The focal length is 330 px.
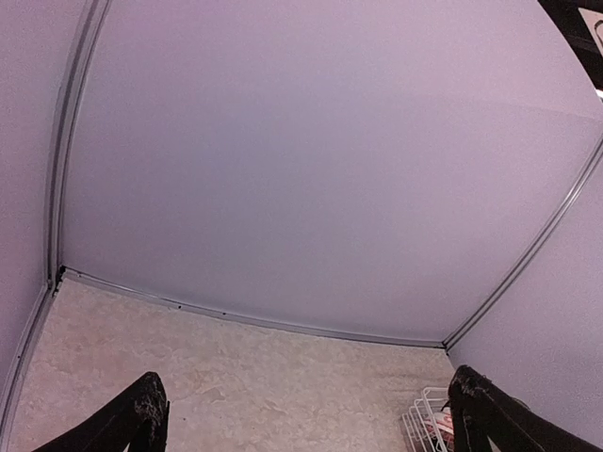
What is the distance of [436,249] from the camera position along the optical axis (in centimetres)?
77.2

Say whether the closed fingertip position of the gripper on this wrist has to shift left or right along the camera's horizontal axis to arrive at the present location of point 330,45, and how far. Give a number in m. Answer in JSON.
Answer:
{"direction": "right", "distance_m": 0.041}

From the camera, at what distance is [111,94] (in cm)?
42.9

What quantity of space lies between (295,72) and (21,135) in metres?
0.401

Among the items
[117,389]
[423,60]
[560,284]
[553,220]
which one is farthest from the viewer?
[553,220]

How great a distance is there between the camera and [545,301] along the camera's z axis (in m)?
0.790

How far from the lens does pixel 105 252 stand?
58.8cm

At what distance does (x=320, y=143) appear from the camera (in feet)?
1.831

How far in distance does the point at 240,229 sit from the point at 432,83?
1.465ft

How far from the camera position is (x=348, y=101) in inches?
20.53

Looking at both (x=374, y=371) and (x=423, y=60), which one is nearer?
(x=423, y=60)

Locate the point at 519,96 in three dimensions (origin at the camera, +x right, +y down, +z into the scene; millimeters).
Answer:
(465, -279, 572)

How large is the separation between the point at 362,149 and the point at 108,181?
0.453 meters

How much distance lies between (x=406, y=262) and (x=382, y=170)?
26.7 centimetres

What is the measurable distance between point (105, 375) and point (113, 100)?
44.8 cm

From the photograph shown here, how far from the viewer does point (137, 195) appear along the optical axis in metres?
0.537

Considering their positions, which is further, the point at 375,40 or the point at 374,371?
the point at 374,371

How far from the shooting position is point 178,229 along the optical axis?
23.40 inches

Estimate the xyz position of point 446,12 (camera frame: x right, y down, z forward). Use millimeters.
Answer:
(245, -365, 450)

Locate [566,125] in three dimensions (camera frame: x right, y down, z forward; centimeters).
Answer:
(67.9, -26.0, 64.0)

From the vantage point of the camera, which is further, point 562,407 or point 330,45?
point 562,407

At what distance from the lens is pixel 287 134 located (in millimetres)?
535

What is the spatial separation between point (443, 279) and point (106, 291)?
0.825 metres

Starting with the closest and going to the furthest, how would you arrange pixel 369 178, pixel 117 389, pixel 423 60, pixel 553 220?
pixel 117 389
pixel 423 60
pixel 369 178
pixel 553 220

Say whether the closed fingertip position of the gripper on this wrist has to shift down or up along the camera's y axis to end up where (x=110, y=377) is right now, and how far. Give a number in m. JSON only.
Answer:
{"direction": "down", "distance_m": 0.202}

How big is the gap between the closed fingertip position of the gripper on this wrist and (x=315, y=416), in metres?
0.596

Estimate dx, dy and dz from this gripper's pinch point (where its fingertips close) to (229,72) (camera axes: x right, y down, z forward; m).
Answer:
(-0.111, -0.284, 0.362)
